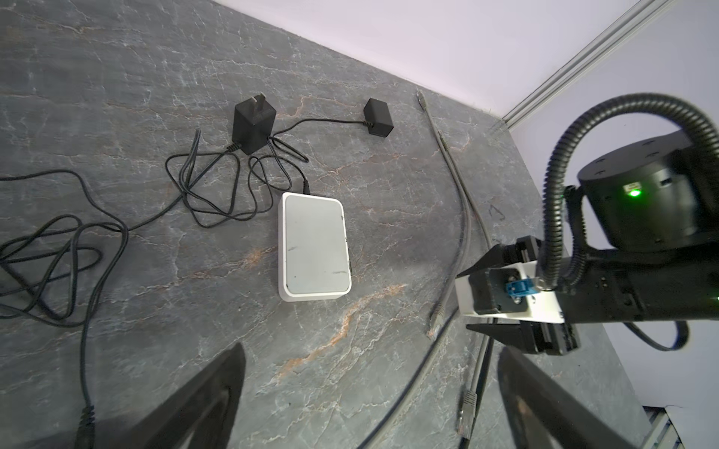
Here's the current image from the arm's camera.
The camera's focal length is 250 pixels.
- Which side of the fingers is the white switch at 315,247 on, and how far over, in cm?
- Just about 4.7 cm to the left.
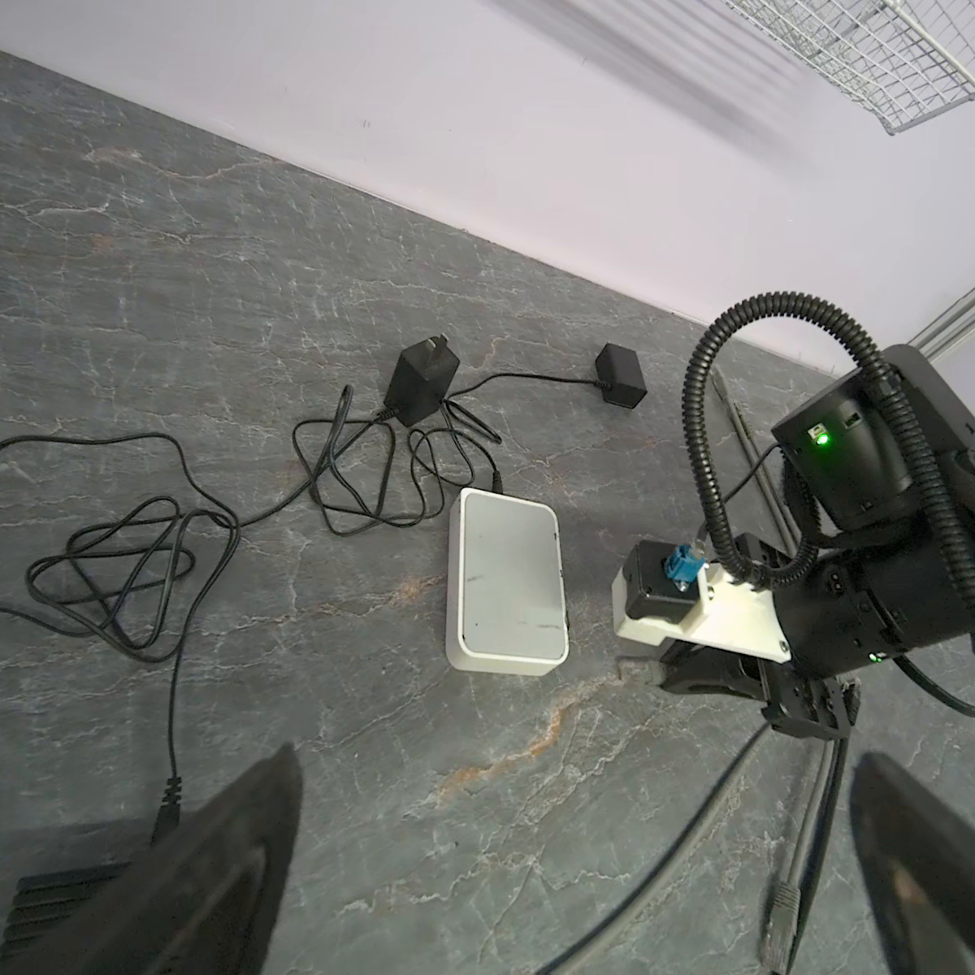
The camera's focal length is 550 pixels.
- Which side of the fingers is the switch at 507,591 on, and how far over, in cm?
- Just about 2.8 cm to the left.
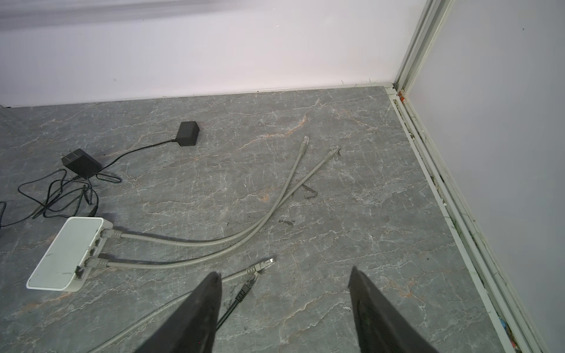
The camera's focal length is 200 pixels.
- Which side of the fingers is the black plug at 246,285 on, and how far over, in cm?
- Just about 5.3 cm to the left.
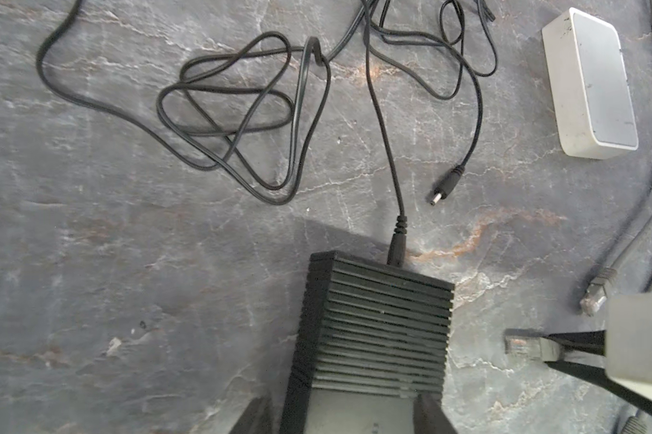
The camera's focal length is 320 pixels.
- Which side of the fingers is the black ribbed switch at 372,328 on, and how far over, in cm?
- Just about 1.7 cm to the right.
